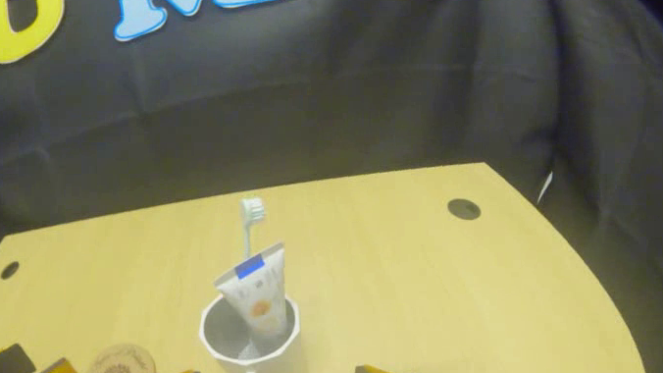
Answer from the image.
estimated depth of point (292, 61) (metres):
0.517
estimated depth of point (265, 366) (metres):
0.174
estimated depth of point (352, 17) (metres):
0.490
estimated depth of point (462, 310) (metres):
0.304
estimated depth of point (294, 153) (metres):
0.601
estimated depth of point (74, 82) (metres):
0.448
